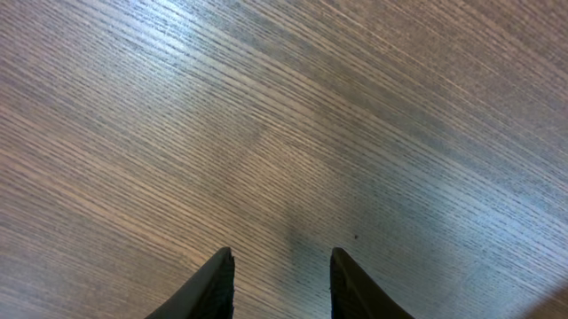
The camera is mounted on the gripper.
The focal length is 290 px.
Give the depth of pixel <485, 258> relative to the camera. Report lengths in centimeters. Number only.
18.2
How far off is pixel <474, 125> from whoever took this picture in centimeters? Number only.
15.8
Which one is closer to the lens, pixel <58, 237> or pixel <366, 16>, in this image?
pixel <366, 16>
How far is pixel <442, 70> to pixel <366, 16> in centimeters? Number only.
4.9
